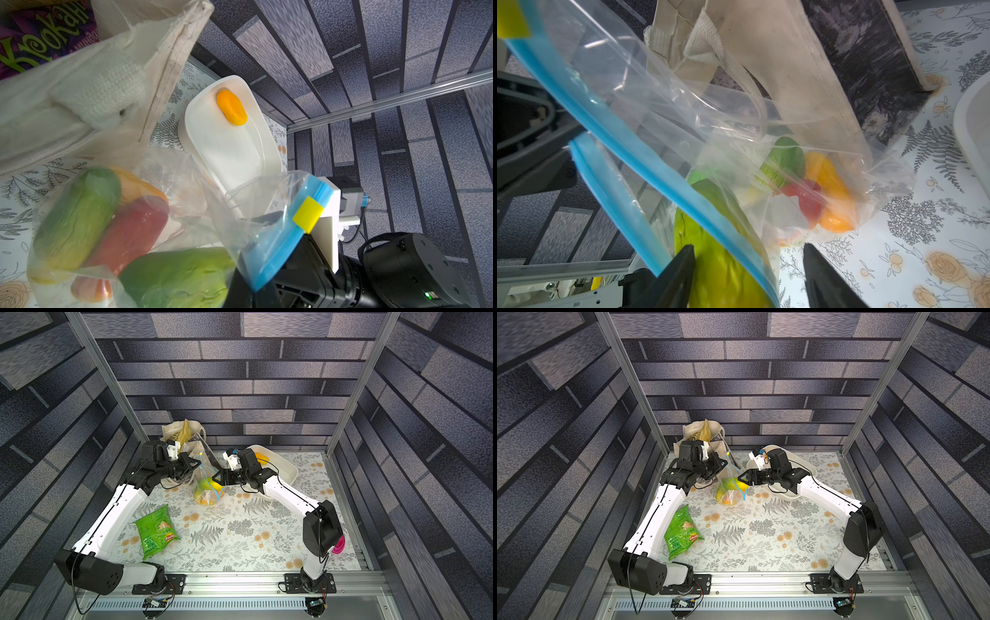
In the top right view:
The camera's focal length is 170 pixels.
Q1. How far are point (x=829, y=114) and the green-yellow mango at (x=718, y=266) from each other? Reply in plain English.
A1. Taking depth into account, point (x=829, y=114) and the green-yellow mango at (x=718, y=266) are 20.7 cm apart.

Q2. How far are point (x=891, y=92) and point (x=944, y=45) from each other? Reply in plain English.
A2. Taking depth into account, point (x=891, y=92) and point (x=944, y=45) are 10.9 cm apart.

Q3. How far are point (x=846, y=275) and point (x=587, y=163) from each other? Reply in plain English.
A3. Taking depth into account, point (x=846, y=275) and point (x=587, y=163) are 31.8 cm apart.

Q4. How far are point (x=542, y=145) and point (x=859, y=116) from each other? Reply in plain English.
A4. Taking depth into account, point (x=542, y=145) and point (x=859, y=116) are 33.1 cm apart.

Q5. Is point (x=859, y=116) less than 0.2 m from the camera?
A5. Nope.

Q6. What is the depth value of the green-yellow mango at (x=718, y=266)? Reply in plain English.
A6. In camera coordinates, the green-yellow mango at (x=718, y=266) has a depth of 8.2 cm.

